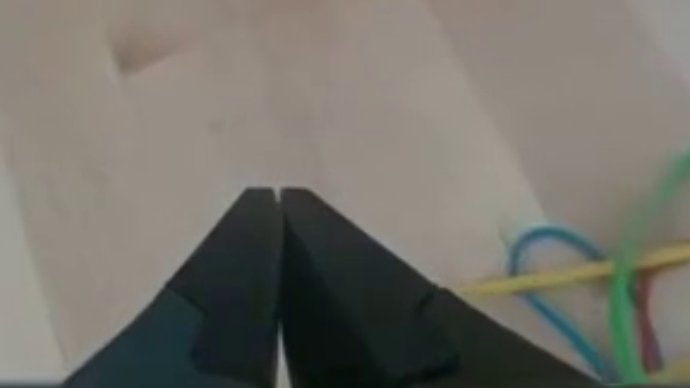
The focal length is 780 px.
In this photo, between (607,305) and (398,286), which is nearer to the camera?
(398,286)

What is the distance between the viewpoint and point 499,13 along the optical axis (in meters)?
0.226

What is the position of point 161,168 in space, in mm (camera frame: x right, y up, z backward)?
(-55, 7, -231)

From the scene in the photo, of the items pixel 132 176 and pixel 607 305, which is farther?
pixel 132 176

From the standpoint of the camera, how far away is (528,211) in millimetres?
215

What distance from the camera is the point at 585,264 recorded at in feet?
0.690

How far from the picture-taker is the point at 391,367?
0.214 ft

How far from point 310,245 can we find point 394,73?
0.146 metres

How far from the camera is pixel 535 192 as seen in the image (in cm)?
21.6

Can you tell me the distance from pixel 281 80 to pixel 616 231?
3.84 inches

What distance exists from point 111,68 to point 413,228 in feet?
0.349

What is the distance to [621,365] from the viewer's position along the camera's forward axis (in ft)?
0.674

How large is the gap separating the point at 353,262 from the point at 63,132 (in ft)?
0.592

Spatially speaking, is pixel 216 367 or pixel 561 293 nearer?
pixel 216 367

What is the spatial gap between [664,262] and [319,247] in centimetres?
14.5

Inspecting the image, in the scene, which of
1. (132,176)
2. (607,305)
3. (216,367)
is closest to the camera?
(216,367)

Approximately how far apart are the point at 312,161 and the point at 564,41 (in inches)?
2.99

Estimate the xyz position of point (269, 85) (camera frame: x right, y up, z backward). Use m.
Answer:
(-0.023, 0.033, -0.231)

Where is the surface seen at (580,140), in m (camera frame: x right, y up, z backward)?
(0.060, 0.015, -0.217)

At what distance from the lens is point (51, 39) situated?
0.245 m

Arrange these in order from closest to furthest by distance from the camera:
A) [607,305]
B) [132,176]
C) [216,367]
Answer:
[216,367] → [607,305] → [132,176]

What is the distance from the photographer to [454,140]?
0.725 feet

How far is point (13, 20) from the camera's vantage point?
24.8cm
